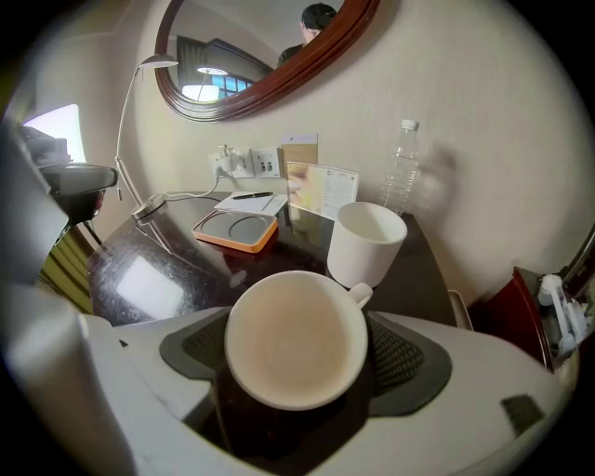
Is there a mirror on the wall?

Yes, there is.

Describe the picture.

A gripper is around a white mug above a dark, glossy desk that also holds another white cup, a clear plastic bottle, a lamp, and a notepad with a pen, with a wood-framed mirror on the wall.

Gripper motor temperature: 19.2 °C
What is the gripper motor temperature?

19.2 °C

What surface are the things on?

A dark, glossy desk.

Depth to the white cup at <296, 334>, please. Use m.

~0.082 m.

